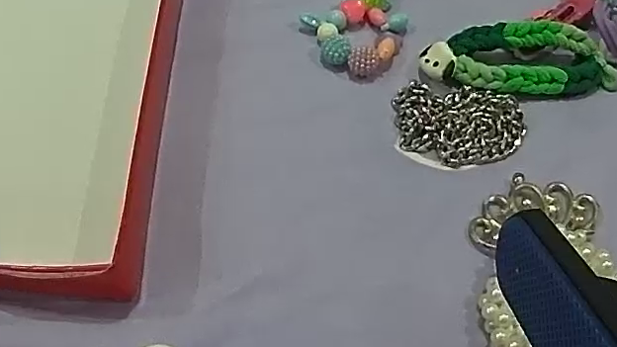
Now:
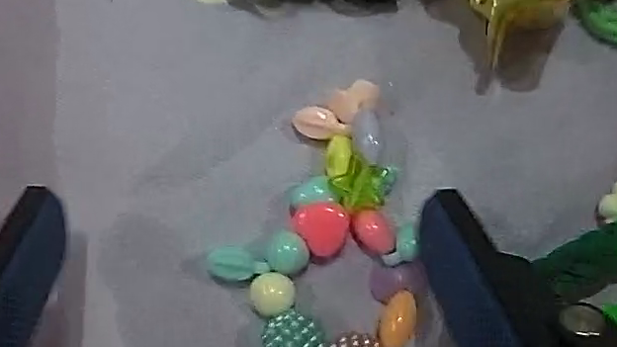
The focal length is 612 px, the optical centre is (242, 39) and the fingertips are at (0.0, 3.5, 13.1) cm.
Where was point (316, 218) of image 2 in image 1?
[351, 6]
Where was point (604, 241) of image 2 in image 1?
[492, 30]
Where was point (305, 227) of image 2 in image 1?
[345, 9]
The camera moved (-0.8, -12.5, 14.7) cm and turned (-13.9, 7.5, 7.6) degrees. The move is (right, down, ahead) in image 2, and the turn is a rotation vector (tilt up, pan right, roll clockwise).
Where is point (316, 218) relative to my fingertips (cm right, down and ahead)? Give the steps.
Same point in image 1: (351, 6)
Lens distortion: small
Without the rotation = (351, 6) rotated by (13.9, -7.5, -7.6) degrees = (257, -156)
Disparity in y = -156 - 218 = -374 px
Pixels from centre = -156 - 39 = -195 px
Depth = (focal length * move down - pixels from centre * move ahead) / disparity = (612 * (-12.5) - (-195) * 14.7) / (-374) = (-7650 - (-2866.5)) / (-374) = -4783.5 / (-374) = 12.8 cm
Right of the camera: about 1.6 cm
Down from the camera: about 3.9 cm
Offset = (right, down, depth) - fingertips = (1.6, 3.9, 12.8) - (0.0, 3.5, 13.1) = (1.6, 0.4, -0.3) cm
Is that point where the fingertips would close? yes
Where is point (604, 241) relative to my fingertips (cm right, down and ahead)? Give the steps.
Same point in image 1: (492, 30)
Lens distortion: too large to triangulate
Depth: about 11.4 cm
Right of the camera: about 8.1 cm
Down from the camera: about 4.5 cm
Offset = (right, down, depth) - fingertips = (8.1, 4.5, 11.4) - (0.0, 3.5, 13.1) = (8.1, 1.0, -1.7) cm
Is that point where the fingertips would close? no
